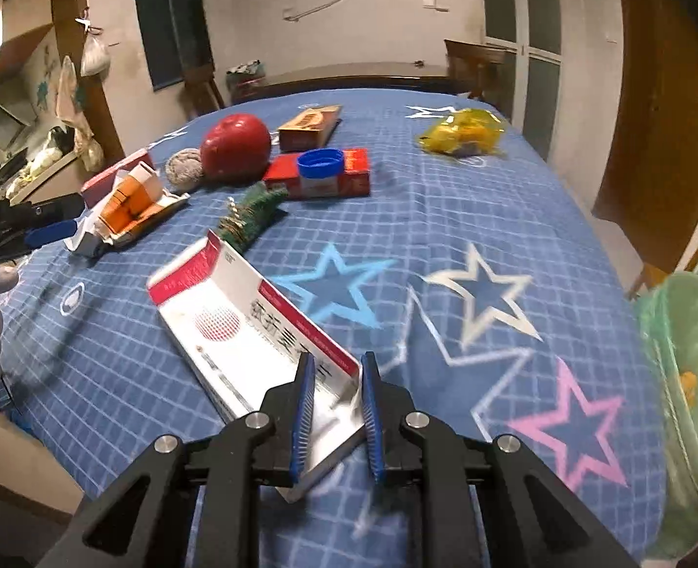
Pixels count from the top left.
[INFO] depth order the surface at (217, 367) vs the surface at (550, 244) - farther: the surface at (550, 244)
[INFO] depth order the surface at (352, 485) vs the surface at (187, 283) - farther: the surface at (187, 283)
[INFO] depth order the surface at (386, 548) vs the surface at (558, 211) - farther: the surface at (558, 211)
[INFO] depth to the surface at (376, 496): 88 millimeters
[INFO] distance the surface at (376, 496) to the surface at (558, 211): 260 millimeters
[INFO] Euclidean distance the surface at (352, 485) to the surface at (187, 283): 134 millimeters
